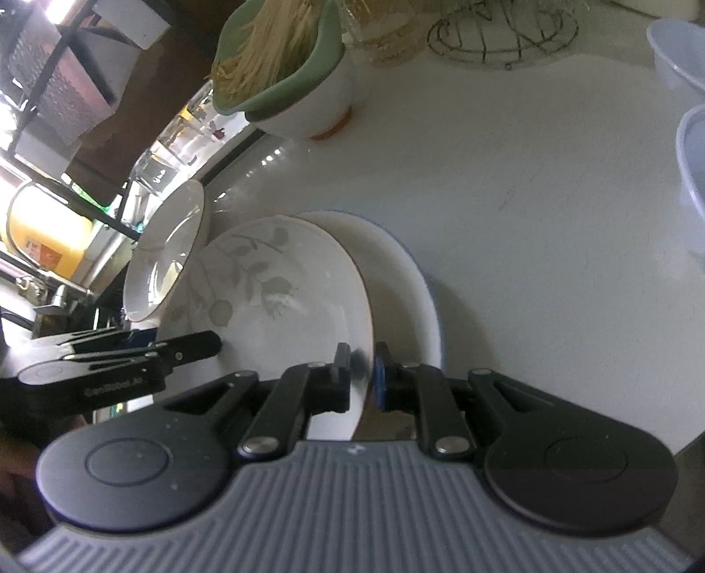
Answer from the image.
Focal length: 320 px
> So how far away from us is the counter @ (528, 198) in this picture?
17.4 centimeters
> So how far away from us is the plain white plate @ (409, 282) in this picture?
14.3 centimeters
> So how far away from us is the spot at pixel (439, 217) in this picture?
20.2 centimeters
> So how far away from us is the spot at pixel (257, 419) in this picture?
6.3 centimeters
> So how far away from us is the leaf plate @ (282, 308) in this picture?
19.5 centimeters
